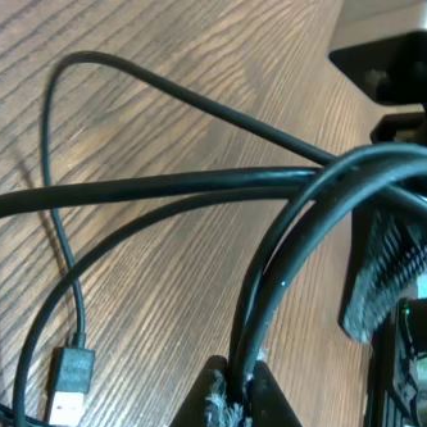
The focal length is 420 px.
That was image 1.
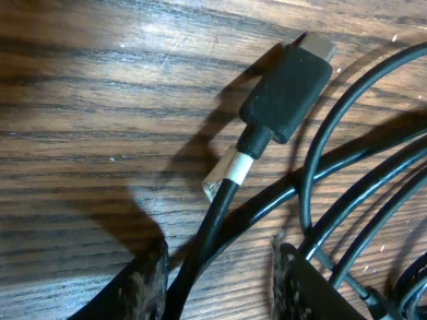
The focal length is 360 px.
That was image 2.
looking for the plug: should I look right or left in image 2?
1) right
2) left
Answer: 1) right
